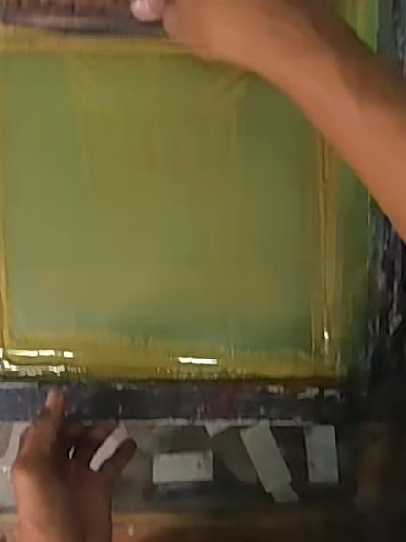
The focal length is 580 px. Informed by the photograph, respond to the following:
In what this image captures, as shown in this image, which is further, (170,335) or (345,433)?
(345,433)

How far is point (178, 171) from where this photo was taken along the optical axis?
1.581 ft

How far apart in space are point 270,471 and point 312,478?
39mm

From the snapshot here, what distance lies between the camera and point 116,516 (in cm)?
50.0

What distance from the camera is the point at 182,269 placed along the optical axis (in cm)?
48.0

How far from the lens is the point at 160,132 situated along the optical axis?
0.479 m

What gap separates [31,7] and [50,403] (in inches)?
11.08

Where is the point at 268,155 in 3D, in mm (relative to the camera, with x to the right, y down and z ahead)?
(49, -89, 489)

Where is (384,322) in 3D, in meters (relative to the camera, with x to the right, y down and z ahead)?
(0.138, 0.044, 0.471)

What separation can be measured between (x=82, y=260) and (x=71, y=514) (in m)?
0.200

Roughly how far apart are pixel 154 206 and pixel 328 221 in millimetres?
142

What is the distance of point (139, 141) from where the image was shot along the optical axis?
0.477 metres

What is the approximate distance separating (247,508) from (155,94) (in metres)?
0.368

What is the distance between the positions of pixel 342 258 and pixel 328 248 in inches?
0.55

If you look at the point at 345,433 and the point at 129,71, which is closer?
the point at 129,71

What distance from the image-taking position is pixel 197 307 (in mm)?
477

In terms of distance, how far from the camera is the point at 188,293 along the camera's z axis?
0.478 metres

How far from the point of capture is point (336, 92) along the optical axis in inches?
13.22

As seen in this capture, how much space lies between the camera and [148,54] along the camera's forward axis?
0.467 m

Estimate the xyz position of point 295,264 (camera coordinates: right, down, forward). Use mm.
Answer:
(73, -2, 493)
